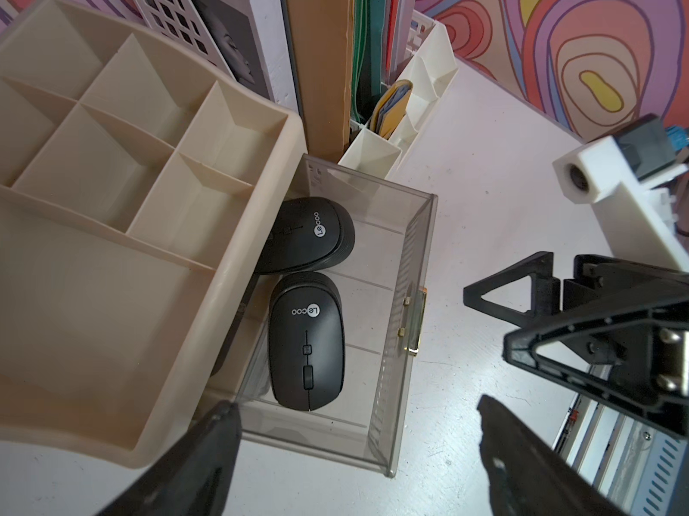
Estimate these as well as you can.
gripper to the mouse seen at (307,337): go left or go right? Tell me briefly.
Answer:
Hmm, left.
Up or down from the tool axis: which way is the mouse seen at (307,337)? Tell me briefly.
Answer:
It's down.
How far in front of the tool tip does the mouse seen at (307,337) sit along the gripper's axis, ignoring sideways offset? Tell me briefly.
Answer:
That'd be 10.6cm.
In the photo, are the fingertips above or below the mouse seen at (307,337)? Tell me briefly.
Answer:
In the photo, the fingertips are below the mouse seen at (307,337).
